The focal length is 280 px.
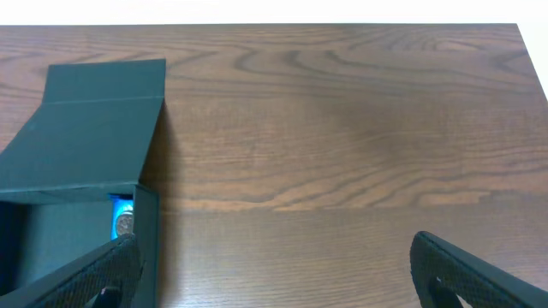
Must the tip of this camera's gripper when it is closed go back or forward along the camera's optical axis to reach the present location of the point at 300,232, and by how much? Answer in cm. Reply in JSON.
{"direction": "forward", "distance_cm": 31.5}

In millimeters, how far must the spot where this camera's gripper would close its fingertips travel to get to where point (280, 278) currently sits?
327

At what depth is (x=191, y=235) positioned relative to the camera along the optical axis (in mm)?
404

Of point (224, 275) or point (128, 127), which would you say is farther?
point (128, 127)

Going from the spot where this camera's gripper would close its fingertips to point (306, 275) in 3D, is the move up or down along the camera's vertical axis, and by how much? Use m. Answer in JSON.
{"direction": "down", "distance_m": 0.139}

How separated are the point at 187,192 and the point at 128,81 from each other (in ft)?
0.737

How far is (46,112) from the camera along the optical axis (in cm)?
44.3

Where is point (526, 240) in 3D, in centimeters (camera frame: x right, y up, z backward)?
(38.4, -13.3, -41.6)

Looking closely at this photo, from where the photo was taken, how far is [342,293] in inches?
15.16

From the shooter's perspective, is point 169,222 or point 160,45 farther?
point 160,45

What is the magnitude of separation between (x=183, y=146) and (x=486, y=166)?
49.5 cm

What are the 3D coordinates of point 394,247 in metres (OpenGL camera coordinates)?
(0.181, -0.140, -0.406)

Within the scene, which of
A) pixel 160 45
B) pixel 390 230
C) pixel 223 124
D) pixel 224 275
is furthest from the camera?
pixel 160 45

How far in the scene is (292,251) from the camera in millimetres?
401

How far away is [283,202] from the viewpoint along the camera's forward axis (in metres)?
0.423

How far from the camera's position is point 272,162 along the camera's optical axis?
1.450ft

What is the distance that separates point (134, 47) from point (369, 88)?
1.407 ft

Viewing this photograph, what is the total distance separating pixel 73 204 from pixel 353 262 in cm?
42.1

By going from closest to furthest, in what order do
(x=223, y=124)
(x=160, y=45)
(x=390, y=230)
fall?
(x=390, y=230)
(x=223, y=124)
(x=160, y=45)

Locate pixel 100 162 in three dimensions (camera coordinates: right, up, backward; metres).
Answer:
(-0.227, -0.014, -0.367)

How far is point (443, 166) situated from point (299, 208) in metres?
0.247

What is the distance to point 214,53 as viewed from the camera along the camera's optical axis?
0.503 metres

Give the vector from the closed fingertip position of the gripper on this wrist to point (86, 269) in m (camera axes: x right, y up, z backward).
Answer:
(-0.049, 0.004, 0.021)

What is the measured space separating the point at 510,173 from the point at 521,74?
202 mm

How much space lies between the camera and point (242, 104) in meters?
0.472

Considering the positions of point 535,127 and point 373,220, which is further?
point 535,127

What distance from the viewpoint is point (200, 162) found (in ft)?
1.439
